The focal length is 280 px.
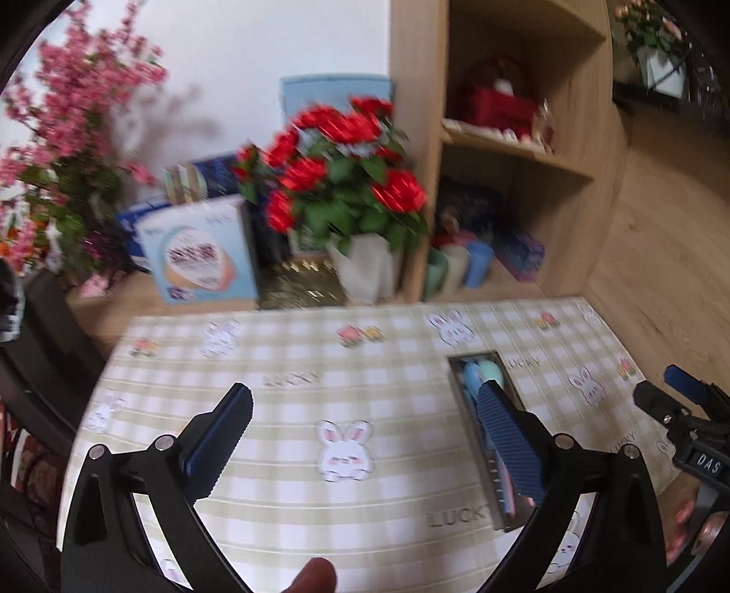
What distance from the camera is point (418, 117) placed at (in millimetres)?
413

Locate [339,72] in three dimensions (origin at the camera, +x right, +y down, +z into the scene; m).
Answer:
(-0.063, -0.614, 0.560)

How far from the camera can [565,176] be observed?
52.2 cm

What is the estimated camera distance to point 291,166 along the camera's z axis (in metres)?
0.369

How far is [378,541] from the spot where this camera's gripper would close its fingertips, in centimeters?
26.8

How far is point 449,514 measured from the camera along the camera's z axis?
0.265 metres

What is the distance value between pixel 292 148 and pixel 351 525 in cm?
52.1

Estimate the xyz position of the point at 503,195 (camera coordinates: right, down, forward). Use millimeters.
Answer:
(466, -359, 798)

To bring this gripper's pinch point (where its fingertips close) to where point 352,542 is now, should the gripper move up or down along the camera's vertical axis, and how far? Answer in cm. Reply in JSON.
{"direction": "down", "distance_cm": 24.5}

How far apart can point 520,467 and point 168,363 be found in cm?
56.2

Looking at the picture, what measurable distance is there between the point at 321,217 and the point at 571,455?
38.4cm

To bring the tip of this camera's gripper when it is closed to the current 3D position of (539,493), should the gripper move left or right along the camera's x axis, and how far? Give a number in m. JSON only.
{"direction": "right", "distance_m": 0.052}

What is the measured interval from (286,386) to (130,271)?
2.612 feet

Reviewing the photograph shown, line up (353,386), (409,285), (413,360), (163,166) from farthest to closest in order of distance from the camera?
(163,166) → (409,285) → (413,360) → (353,386)

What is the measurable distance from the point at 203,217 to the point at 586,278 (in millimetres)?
980

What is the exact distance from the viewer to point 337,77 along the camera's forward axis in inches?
20.16

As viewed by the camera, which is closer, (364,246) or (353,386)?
(353,386)

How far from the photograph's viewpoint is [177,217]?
19.22 inches

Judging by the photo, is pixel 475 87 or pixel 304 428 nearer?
pixel 304 428

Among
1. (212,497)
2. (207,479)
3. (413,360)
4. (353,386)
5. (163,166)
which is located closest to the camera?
(207,479)

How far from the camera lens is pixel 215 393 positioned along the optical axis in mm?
398

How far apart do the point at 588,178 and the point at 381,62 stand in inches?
23.71

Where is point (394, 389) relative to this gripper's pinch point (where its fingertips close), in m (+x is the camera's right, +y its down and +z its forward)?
(0.050, 0.099, 0.294)

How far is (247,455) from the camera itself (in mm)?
324

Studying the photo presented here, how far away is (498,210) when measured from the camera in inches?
30.36

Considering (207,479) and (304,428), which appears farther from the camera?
(304,428)

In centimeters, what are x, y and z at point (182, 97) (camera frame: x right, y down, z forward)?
(-52.4, -59.6, 51.8)
